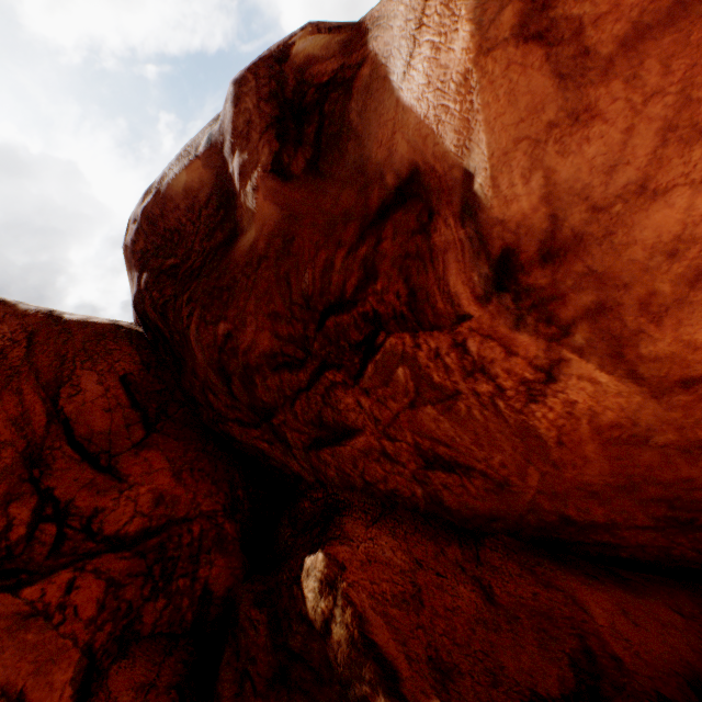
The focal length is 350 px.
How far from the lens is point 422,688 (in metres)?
5.04

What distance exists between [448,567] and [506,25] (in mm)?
8277

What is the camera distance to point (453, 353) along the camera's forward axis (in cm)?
525

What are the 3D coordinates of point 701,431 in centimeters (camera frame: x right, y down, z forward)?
(428, 98, 429)

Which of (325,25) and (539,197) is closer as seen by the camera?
(539,197)

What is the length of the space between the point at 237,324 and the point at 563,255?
22.0ft

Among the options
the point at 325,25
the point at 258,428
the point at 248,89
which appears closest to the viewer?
the point at 325,25

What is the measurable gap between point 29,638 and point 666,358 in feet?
33.5

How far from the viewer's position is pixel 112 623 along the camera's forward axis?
6.82 meters

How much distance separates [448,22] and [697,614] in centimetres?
975

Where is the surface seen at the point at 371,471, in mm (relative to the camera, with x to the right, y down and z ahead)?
(434, 2570, 7512)

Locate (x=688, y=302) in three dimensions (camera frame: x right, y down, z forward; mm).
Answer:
(3542, -513, 3686)

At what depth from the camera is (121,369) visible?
10.4 metres

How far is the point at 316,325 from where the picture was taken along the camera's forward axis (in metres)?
6.60

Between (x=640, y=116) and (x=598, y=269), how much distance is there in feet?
4.81

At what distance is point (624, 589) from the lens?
6.19m

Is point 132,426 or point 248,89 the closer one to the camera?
point 248,89

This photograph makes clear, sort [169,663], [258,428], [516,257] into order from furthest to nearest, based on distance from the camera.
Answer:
[258,428] > [169,663] > [516,257]

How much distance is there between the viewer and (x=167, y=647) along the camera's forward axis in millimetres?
6887

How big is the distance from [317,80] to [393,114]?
2.40 metres

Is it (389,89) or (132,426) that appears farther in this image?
(132,426)

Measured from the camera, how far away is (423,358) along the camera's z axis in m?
5.56

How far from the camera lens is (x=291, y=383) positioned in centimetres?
771
